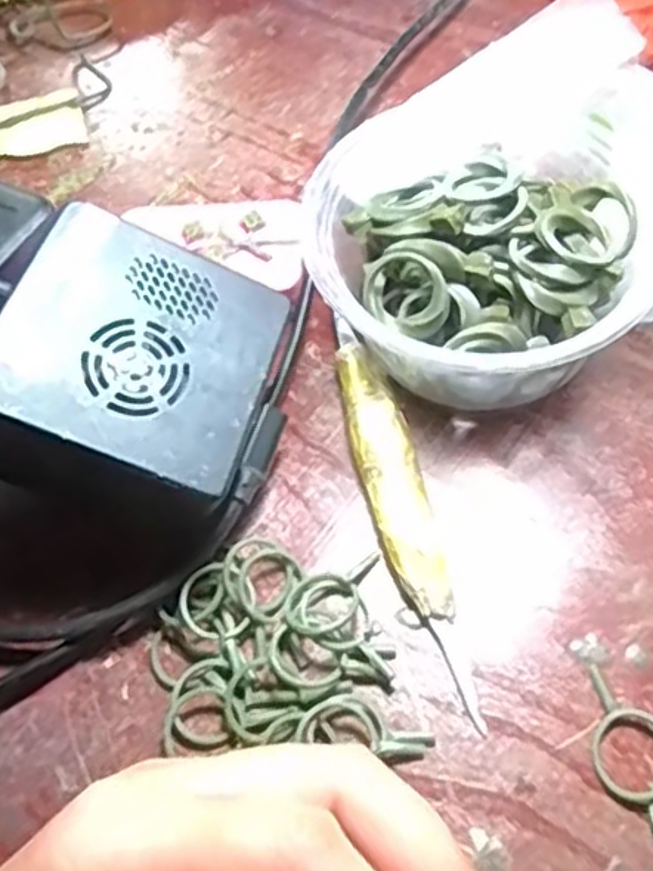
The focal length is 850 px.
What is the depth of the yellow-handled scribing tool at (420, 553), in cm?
27.3
